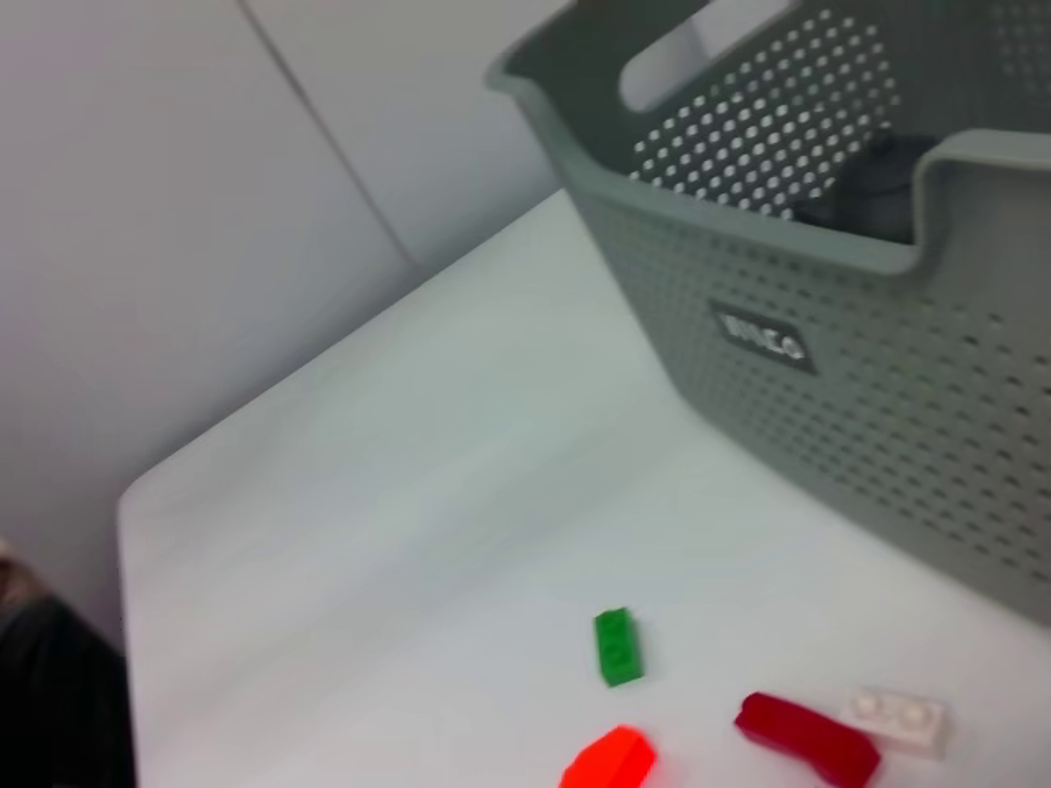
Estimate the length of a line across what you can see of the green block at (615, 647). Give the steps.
True size ≈ 1.7 cm
Endpoints: (598, 651), (638, 643)
Apparent size = √((638 − 598)² + (651 − 643)²) = 41 px
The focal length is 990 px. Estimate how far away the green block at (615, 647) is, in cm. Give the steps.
Distance = focal length × true size ÷ apparent size = 990 × 1.7 ÷ 41 = 41.0 cm
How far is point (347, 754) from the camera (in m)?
0.446
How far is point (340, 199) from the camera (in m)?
0.800
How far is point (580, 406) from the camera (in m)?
0.568
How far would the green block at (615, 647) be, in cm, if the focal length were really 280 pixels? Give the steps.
Distance = focal length × true size ÷ apparent size = 280 × 1.7 ÷ 41 = 11.6 cm
